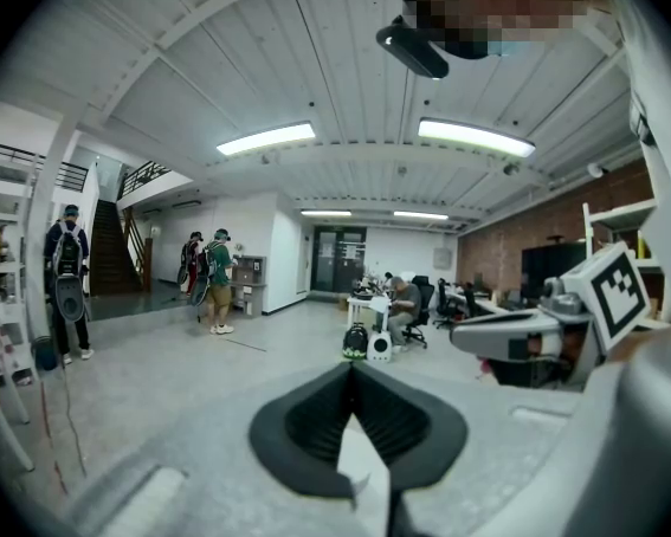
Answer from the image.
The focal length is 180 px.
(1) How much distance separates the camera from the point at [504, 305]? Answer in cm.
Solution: 207.9 centimetres
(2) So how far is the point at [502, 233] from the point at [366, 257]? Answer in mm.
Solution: 3327 millimetres
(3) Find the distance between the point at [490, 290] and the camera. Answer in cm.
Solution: 296.3 centimetres
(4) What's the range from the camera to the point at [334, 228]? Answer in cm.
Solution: 514.4 centimetres
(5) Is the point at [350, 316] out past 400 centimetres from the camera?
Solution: no
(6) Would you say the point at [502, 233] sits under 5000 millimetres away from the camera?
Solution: yes
